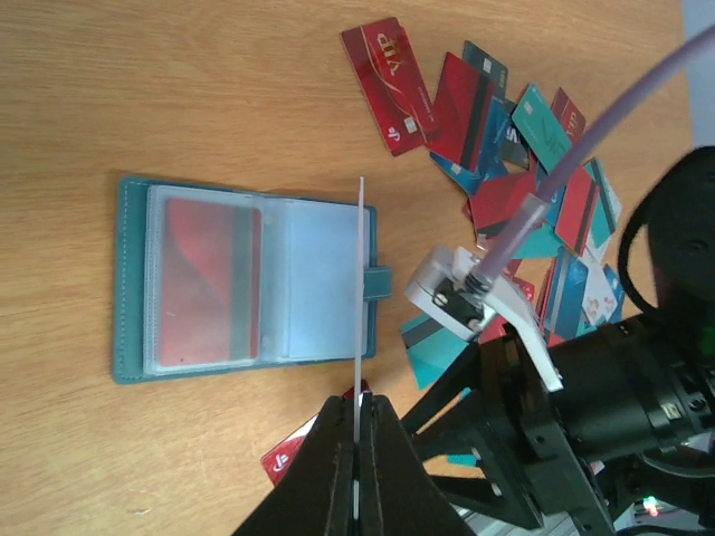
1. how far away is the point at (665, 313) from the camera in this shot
16.4 centimetres
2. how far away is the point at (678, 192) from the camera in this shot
14.3 centimetres
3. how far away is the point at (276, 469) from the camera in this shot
26.3 centimetres
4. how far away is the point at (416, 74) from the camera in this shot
32.7 centimetres
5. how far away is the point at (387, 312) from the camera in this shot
31.0 centimetres
